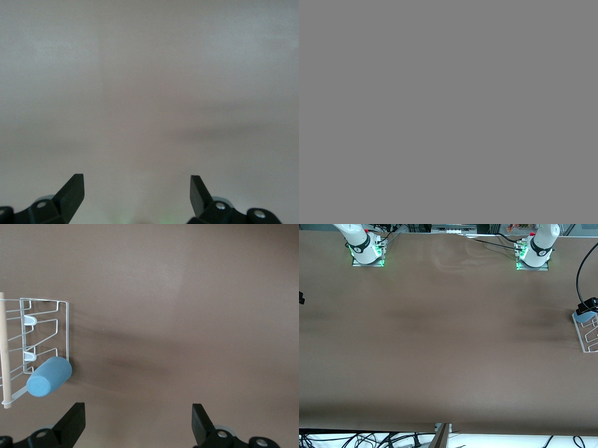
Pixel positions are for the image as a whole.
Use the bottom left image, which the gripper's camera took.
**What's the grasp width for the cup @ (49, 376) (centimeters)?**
About 7.2 centimeters across.

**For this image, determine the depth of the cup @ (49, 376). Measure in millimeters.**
That's 421 millimeters.

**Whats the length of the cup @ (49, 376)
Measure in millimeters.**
126 millimeters.

